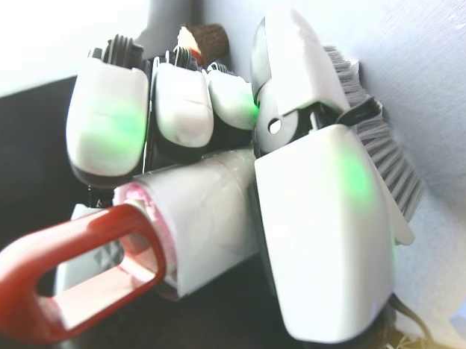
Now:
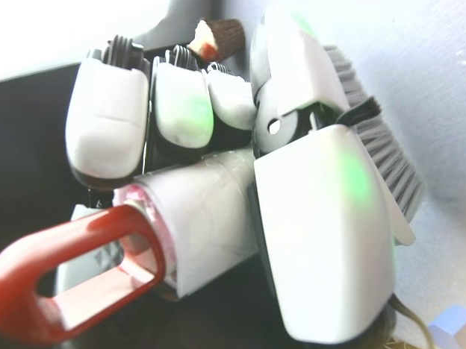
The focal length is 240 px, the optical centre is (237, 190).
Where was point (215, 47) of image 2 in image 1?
[198, 51]
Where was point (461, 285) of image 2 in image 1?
out of view
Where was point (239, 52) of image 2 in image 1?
[224, 55]
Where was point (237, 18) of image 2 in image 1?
[219, 22]
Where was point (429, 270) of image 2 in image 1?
[445, 257]
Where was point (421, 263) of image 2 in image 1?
[436, 251]
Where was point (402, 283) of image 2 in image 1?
[417, 275]
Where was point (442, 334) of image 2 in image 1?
out of view
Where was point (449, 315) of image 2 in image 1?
out of view
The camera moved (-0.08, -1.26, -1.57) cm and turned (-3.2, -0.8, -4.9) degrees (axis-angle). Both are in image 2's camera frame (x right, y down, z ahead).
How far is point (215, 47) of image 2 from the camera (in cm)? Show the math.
Same point in image 1: (198, 51)
Lens distortion: small
Without the rotation = (198, 51) rotated by (3.2, 0.8, 4.9) degrees = (213, 30)
Parallax in y = 30 - 47 = -17 px
Pixels from centre = 30 - 190 = -160 px
Depth = (focal length * move down - pixels from centre * move ahead) / parallax = (240 * (-1.26) - (-160) * (-1.57)) / (-17) = (-302.4 - 251.2) / (-17) = -553.6 / (-17) = 32.6 cm
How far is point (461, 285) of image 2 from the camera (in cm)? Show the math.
Same point in image 1: out of view, so can't triangulate
Depth ~ 19.9 cm
